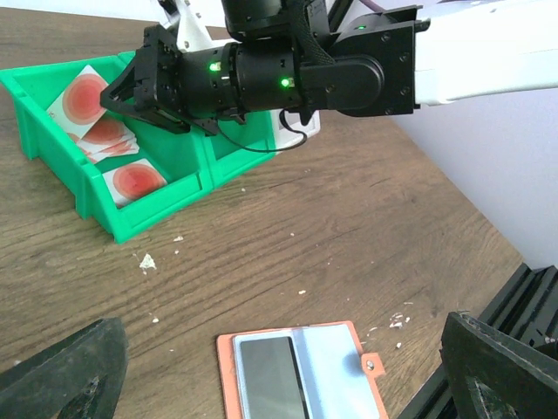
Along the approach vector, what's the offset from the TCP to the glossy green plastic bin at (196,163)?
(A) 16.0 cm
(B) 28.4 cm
B
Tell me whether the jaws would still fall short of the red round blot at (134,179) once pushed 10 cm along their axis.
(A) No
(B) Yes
B
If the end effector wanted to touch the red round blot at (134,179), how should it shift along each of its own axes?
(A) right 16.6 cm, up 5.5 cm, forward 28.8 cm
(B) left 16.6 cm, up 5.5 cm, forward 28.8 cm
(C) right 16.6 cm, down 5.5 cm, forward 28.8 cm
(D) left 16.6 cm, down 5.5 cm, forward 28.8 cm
D
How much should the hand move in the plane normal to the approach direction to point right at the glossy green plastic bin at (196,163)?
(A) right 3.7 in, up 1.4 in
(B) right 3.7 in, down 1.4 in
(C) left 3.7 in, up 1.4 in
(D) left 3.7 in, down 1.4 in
D
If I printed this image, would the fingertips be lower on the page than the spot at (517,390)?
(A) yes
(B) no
B
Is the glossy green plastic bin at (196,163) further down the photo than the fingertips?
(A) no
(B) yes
A
